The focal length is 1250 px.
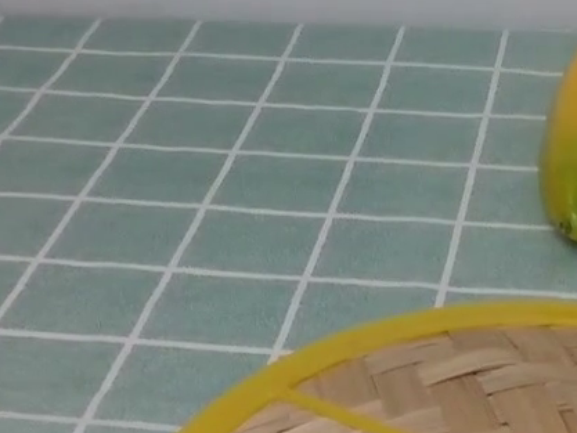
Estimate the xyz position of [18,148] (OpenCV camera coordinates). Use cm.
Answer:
(-10.4, -2.6, 51.0)

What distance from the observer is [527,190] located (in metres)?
0.445

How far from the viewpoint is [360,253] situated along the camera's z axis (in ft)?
1.390

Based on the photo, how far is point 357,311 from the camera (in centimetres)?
39.6

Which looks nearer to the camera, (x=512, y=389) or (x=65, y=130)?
(x=512, y=389)

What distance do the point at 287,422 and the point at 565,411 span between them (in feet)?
0.239

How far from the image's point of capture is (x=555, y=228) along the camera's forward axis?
0.422m

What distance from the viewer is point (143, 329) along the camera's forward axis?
0.402 metres

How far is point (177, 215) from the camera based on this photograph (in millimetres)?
457

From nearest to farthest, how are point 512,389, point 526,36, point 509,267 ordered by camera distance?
1. point 512,389
2. point 509,267
3. point 526,36

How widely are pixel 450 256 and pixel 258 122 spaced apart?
123 mm

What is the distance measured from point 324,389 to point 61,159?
0.653 feet

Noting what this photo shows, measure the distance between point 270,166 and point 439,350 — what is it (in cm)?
15.3

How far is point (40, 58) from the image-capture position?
1.887 feet

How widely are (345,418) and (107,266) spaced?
5.48 inches

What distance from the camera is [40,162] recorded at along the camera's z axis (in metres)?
0.498

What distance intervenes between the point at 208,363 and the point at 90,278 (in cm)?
6.6

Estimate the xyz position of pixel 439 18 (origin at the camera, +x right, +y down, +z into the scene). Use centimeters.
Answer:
(6.8, -8.9, 56.7)

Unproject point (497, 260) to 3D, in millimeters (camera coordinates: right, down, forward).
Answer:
(69, 14, 411)

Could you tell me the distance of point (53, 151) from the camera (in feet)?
1.657

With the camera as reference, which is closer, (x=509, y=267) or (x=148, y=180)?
(x=509, y=267)

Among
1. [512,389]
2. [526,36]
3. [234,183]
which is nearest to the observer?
[512,389]

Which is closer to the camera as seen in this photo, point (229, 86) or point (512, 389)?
point (512, 389)
